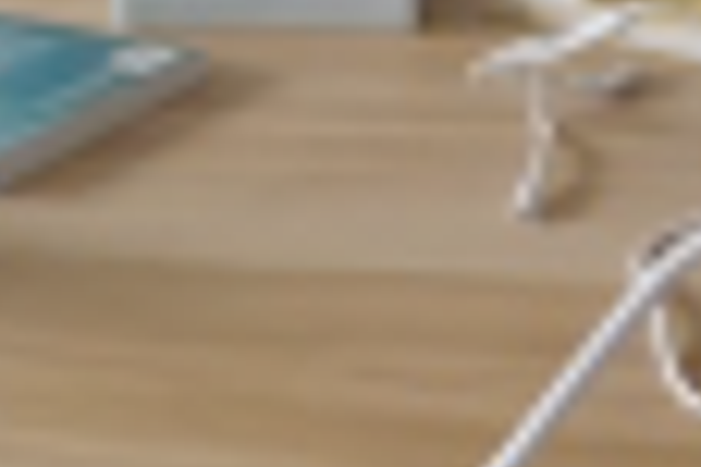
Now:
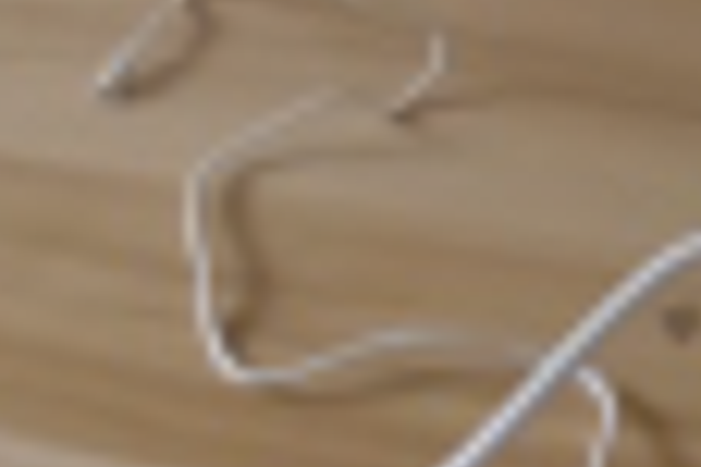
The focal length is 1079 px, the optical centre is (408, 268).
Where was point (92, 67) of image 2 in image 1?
[500, 191]
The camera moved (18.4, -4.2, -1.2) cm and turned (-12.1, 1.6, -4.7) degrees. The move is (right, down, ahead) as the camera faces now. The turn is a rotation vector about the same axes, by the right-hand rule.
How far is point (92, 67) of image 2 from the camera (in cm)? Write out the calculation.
Same point in image 1: (500, 191)
Lens distortion: too large to triangulate
Estimated depth ≈ 50.3 cm
